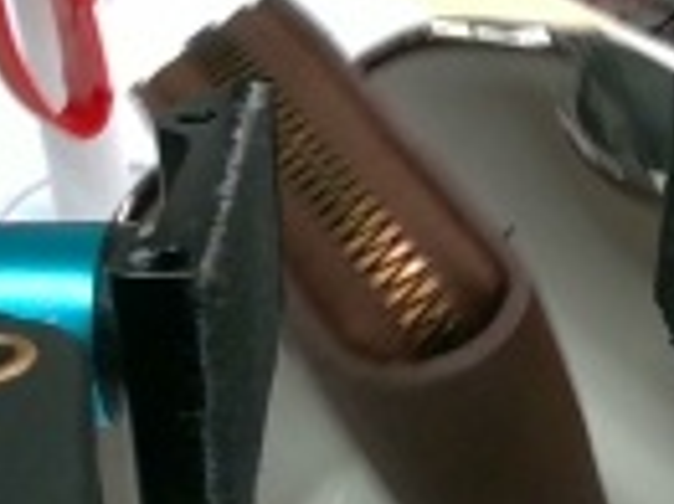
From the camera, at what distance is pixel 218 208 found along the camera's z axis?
0.290 feet

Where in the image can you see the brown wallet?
(414, 357)

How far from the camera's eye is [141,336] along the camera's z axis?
82mm

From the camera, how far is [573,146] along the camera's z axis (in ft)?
0.617

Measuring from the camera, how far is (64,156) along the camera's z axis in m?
0.258

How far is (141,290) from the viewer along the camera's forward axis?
82 mm

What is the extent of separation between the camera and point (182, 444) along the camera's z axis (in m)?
0.085

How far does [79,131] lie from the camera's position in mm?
238

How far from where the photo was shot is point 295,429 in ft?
0.764
